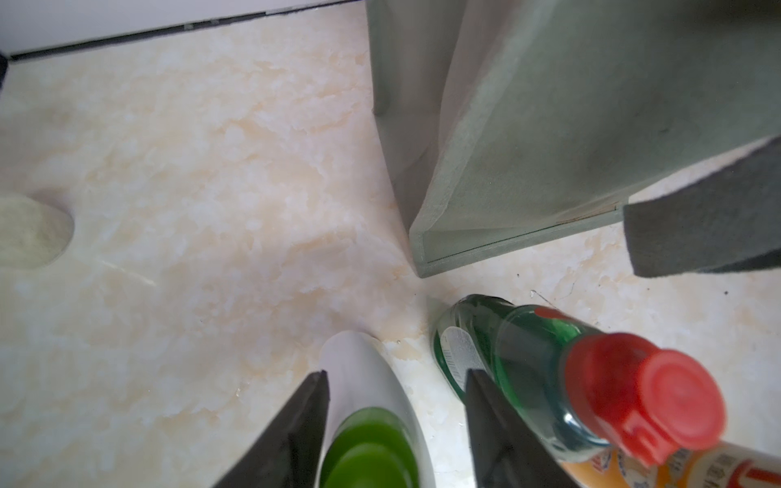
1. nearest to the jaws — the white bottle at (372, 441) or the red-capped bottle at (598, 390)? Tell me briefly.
The white bottle is the closer one.
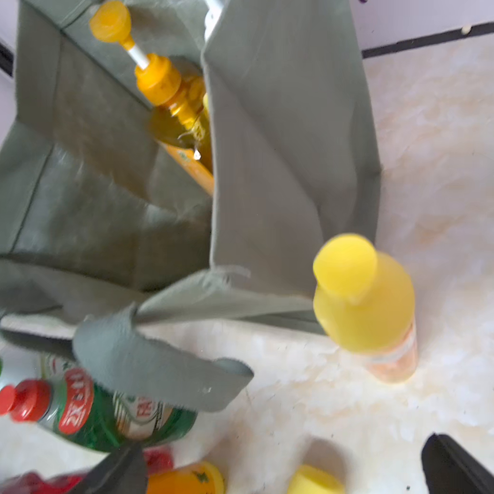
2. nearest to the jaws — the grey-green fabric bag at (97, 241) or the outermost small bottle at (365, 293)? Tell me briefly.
The outermost small bottle is the closer one.
